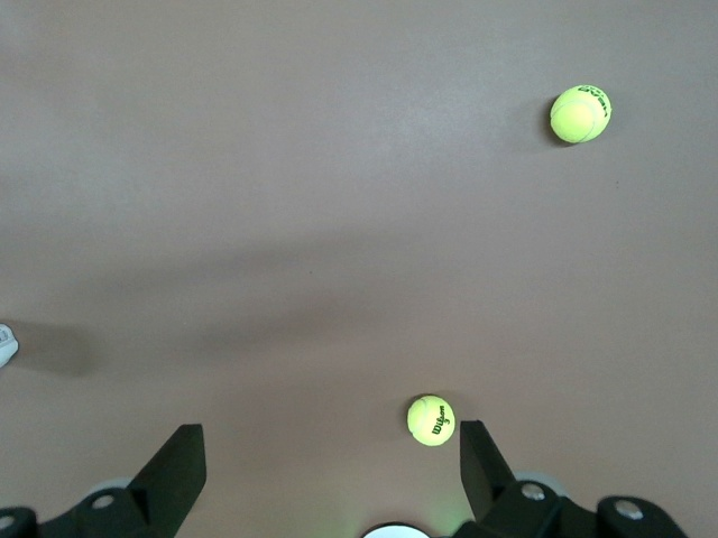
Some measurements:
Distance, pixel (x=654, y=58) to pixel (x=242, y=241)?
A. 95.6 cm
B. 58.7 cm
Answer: B
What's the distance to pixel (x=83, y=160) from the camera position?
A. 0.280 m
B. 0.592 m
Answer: B
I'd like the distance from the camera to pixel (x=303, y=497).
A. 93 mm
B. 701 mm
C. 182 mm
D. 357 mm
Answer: B
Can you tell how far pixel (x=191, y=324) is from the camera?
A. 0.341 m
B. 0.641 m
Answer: B
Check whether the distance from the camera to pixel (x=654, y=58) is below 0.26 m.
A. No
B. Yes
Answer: A
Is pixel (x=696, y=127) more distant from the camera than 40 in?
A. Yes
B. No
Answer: B
